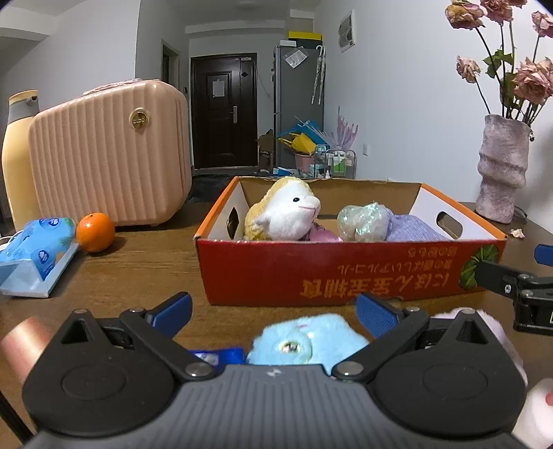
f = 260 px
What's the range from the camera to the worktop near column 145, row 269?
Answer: 0.285 m
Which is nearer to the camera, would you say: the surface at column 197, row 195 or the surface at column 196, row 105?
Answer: The surface at column 197, row 195
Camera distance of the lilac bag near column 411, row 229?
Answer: 0.294 m
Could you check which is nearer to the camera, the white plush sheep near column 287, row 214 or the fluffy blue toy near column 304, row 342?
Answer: The fluffy blue toy
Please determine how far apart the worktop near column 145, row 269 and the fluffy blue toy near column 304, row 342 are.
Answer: 0.223 m
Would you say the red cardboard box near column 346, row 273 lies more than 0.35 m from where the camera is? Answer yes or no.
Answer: No
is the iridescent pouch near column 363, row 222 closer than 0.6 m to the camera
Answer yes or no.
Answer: Yes
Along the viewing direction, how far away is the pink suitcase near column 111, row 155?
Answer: 0.324 m
